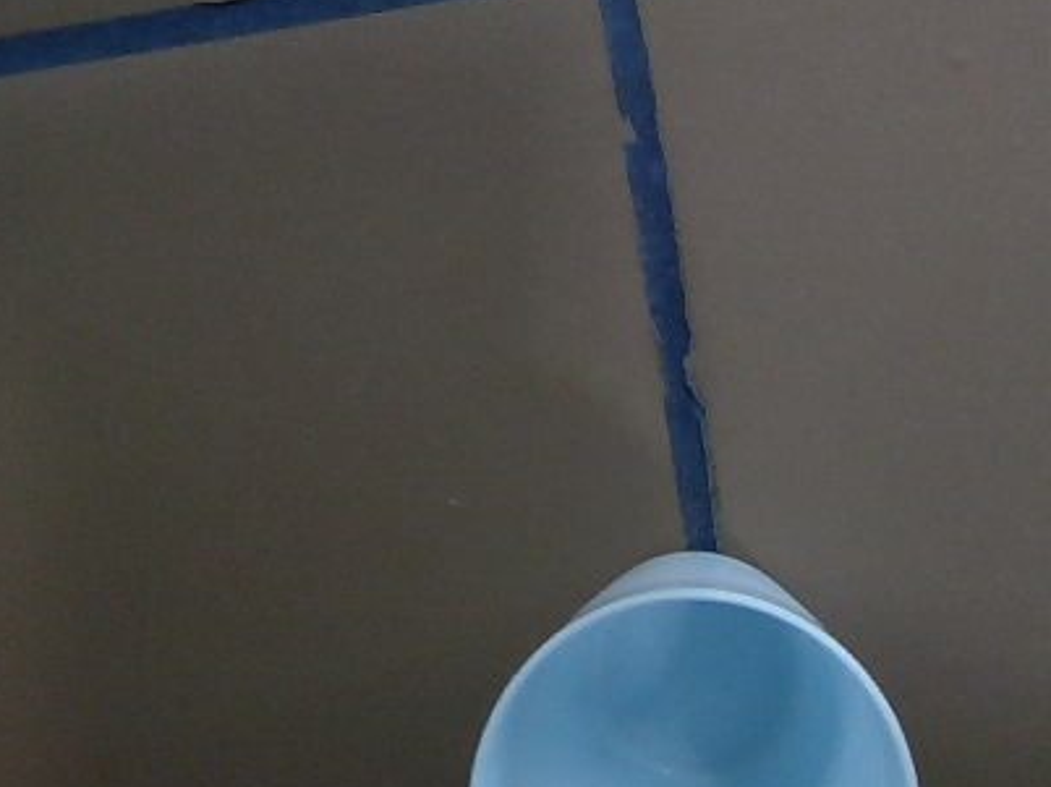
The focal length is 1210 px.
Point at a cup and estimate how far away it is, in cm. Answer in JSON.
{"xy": [696, 707], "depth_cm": 28.0}
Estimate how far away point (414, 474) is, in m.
0.293
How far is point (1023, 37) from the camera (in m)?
0.293
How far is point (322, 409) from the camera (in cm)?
29.4
